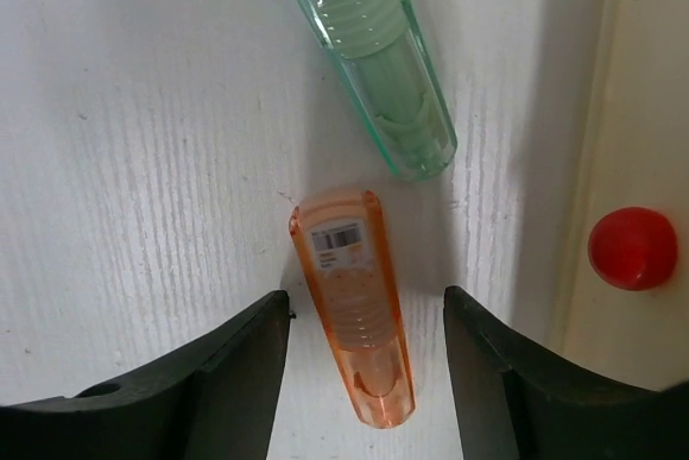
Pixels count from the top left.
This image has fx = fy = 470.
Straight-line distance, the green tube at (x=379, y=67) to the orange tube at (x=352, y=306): 6cm.
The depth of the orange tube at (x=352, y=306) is 13cm.
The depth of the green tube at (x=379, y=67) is 12cm.
